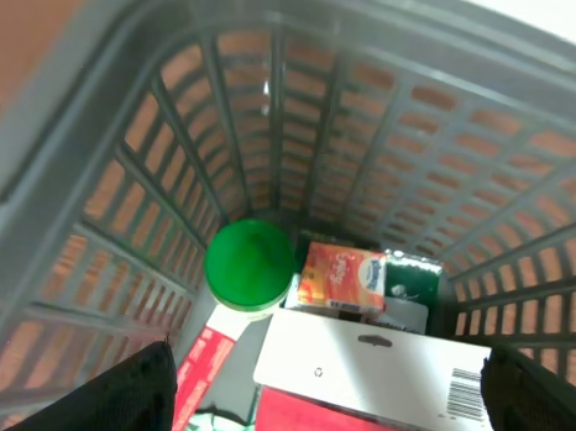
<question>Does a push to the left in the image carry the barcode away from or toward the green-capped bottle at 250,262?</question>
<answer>Toward</answer>
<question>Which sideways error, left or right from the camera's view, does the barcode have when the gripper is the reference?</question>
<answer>Right</answer>
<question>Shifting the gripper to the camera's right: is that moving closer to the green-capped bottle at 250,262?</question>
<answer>No</answer>
